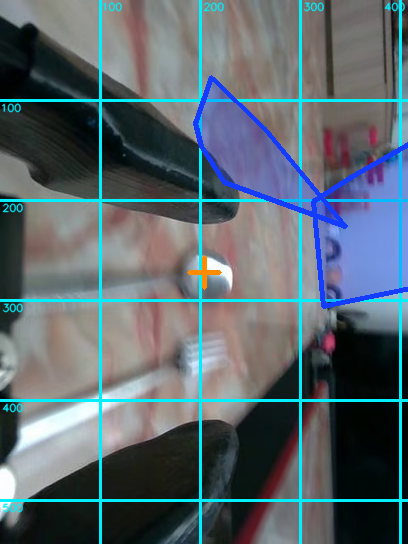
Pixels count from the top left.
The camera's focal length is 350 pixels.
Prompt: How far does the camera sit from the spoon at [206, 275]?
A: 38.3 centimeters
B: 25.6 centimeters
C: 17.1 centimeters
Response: B: 25.6 centimeters

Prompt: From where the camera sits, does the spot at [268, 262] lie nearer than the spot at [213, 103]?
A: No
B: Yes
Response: A: No

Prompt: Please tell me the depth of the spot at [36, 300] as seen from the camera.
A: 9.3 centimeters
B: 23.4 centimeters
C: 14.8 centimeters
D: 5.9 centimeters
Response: C: 14.8 centimeters

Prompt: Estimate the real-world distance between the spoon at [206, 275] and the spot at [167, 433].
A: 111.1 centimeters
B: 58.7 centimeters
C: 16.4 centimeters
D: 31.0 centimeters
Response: C: 16.4 centimeters

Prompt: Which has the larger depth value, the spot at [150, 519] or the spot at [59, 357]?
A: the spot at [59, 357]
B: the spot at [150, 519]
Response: A: the spot at [59, 357]

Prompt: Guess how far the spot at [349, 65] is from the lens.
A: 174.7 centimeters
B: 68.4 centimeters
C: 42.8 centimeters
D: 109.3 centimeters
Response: D: 109.3 centimeters

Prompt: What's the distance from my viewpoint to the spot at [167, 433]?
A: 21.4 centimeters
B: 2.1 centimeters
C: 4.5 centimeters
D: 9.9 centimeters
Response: D: 9.9 centimeters

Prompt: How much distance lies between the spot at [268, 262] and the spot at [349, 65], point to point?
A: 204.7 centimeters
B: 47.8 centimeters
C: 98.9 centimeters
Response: C: 98.9 centimeters

